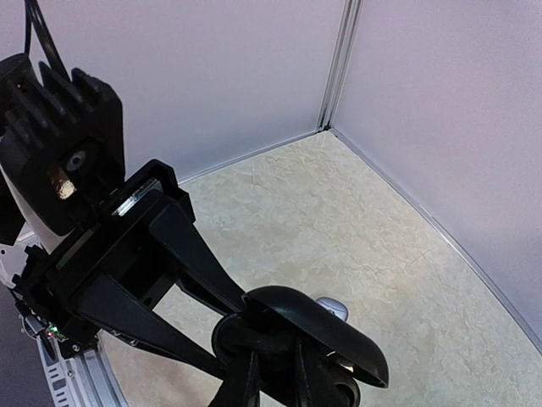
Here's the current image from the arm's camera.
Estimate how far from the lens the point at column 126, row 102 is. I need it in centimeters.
45.7 centimeters.

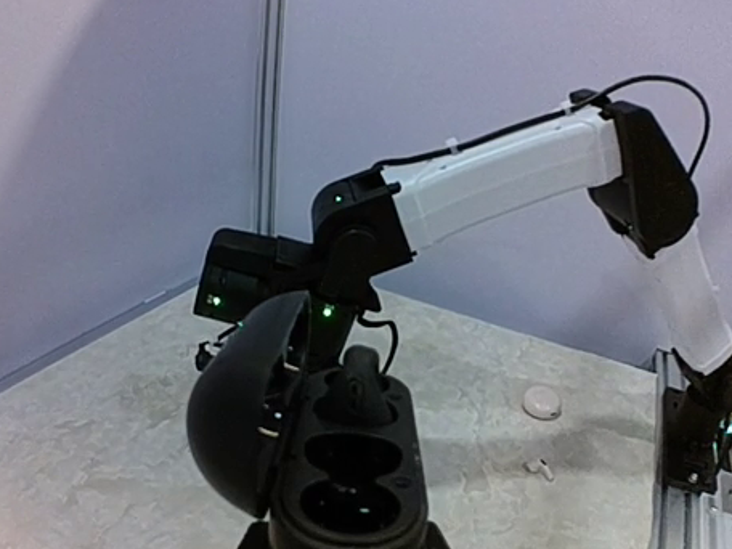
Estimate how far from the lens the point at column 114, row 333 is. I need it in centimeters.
69.0 centimeters.

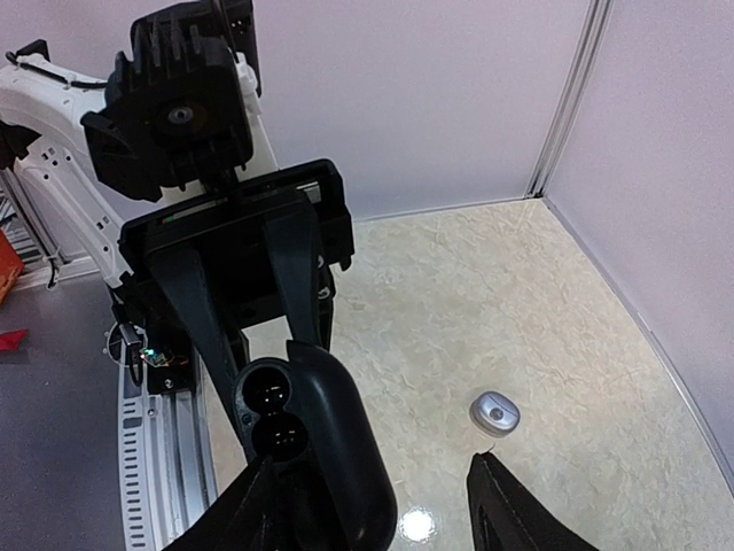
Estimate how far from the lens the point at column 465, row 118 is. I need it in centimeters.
65.5 centimeters.

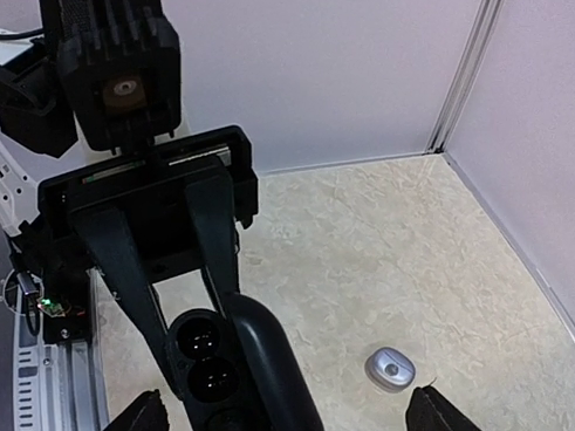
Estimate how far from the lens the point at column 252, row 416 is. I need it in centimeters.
10.8 centimeters.

